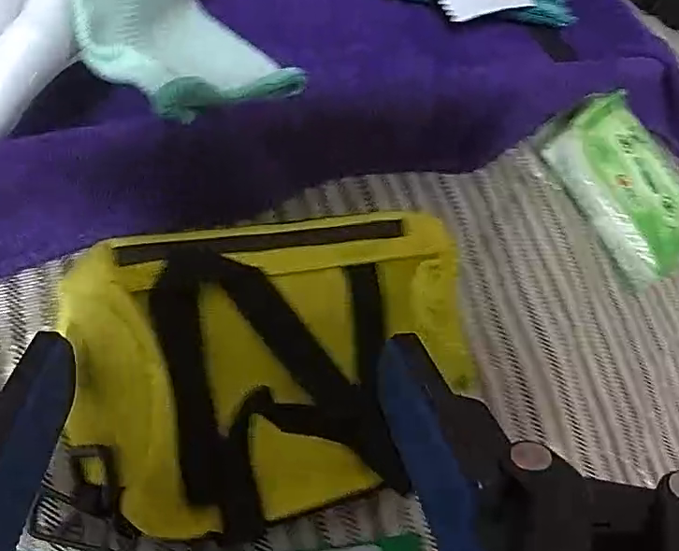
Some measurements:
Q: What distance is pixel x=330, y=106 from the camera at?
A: 5.8 in
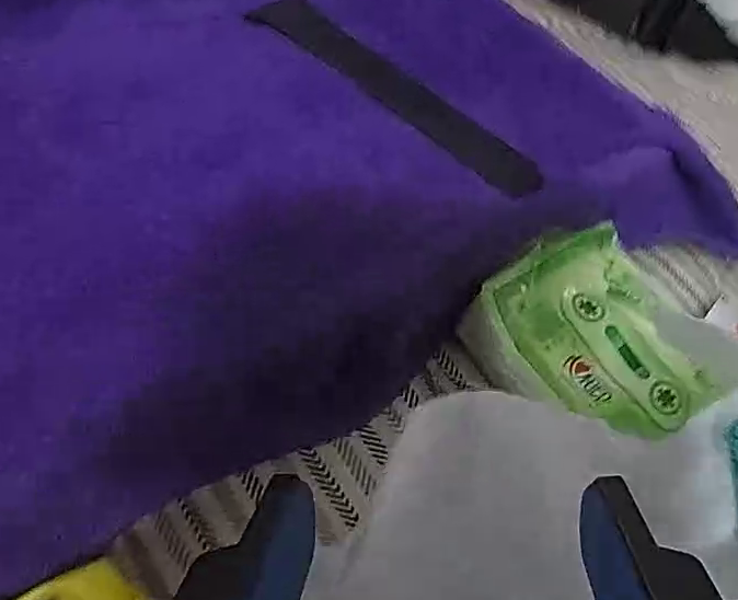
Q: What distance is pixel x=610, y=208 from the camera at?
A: 7.5 in
